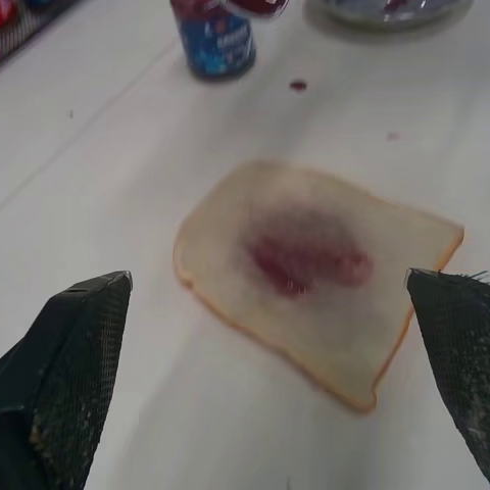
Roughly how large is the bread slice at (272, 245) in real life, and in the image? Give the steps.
Physical size ≈ 13.0 cm
Edges: (197, 206), (410, 318)
Size in pixels = √((410 - 197)² + (318 - 206)²) = 241 px
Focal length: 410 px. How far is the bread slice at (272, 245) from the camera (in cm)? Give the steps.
Depth = focal length · physical size / size in pixels = 410 · 13.0 / 241 = 22.1 cm
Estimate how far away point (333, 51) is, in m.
0.33
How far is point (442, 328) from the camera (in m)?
0.09
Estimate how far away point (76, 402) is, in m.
0.07
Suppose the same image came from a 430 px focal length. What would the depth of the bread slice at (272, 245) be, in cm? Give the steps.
Depth = focal length · physical size / size in pixels = 430 · 13.0 / 241 = 23.2 cm
